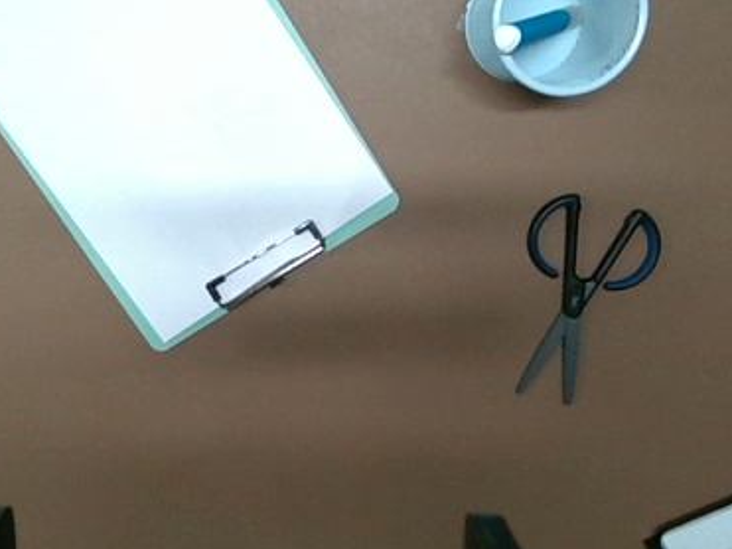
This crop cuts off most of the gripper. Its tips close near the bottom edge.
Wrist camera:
right shift needed to reach the blue marker? (yes/no)
Answer:
Yes.
how far do the fingers have to go forward to get to the blue marker
Use a full sentence.
Answer:
In the gripper's forward direction, the gap from the tips to the blue marker measures 0.358 meters.
